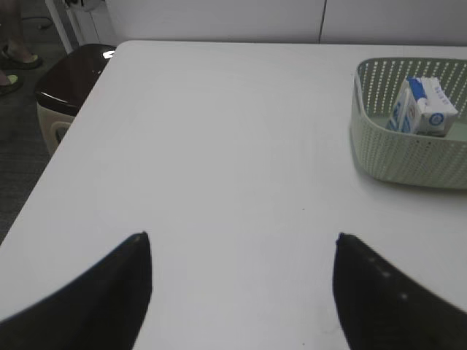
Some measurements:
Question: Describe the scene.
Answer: A large white tabletop fills most of the view, with a pale grey-green basket at the right holding a white and blue box-like item. Two blurry dark gripper fingers show at the bottom. A dark brown, rounded seat-like object and part of someone's feet in sandals are beyond the table at the upper left.

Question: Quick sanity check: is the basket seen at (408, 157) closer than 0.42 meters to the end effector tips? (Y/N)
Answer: Y

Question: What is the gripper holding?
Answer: Nothing.

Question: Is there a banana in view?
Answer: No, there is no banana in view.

